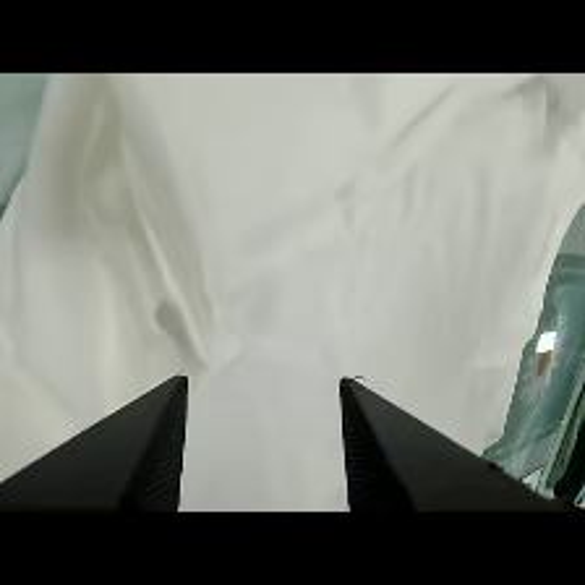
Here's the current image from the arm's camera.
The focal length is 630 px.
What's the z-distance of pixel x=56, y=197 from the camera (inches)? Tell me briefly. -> Measured from the camera, pixel x=56, y=197 is 9.3 in away.
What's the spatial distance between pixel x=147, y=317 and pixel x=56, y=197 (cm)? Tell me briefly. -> In the real scene, pixel x=147, y=317 and pixel x=56, y=197 are separated by 7.4 cm, point to point.
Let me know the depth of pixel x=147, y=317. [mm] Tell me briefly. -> The range from the camera to pixel x=147, y=317 is 288 mm.
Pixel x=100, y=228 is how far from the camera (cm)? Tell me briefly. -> The camera sees pixel x=100, y=228 at a depth of 25.4 cm.
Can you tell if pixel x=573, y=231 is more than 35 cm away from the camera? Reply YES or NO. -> YES.
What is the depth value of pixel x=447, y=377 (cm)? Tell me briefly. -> The range from the camera to pixel x=447, y=377 is 55.7 cm.
